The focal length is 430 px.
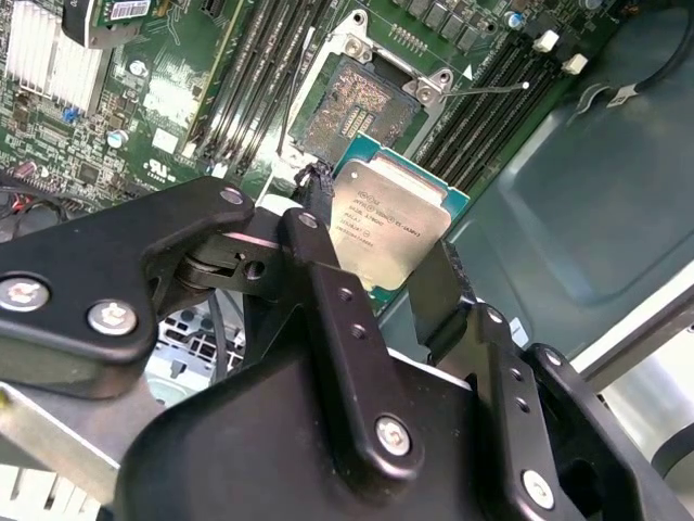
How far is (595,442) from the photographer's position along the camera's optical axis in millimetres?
94

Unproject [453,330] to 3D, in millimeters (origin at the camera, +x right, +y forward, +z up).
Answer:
(32, 128, -22)

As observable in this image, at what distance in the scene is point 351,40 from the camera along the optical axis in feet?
0.736

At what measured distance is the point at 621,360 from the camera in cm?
14.4

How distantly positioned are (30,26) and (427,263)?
0.236 metres

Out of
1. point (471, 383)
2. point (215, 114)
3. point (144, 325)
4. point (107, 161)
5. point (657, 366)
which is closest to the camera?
point (144, 325)

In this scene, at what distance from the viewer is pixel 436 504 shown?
2.56 inches

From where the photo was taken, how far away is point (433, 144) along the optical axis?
256 millimetres

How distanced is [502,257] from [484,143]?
0.072 metres

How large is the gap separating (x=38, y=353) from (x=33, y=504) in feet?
2.199

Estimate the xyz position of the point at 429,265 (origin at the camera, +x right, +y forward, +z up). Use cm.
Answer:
(3.0, 15.5, -0.3)

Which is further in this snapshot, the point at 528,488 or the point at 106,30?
the point at 106,30

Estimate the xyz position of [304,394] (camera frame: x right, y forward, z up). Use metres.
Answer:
(-0.007, 0.072, -0.023)

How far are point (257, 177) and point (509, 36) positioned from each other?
0.163 metres

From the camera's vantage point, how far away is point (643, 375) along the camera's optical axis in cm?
31.3

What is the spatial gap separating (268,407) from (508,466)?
4.0 centimetres

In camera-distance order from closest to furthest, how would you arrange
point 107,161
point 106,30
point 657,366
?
point 106,30 < point 107,161 < point 657,366

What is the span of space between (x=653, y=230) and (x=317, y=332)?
140 mm

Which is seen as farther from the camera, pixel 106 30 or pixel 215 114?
pixel 215 114

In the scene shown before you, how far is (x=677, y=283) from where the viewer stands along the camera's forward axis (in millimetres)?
127

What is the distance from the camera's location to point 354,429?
62 mm

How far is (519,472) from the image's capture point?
0.070m

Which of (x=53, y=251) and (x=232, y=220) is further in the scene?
(x=232, y=220)
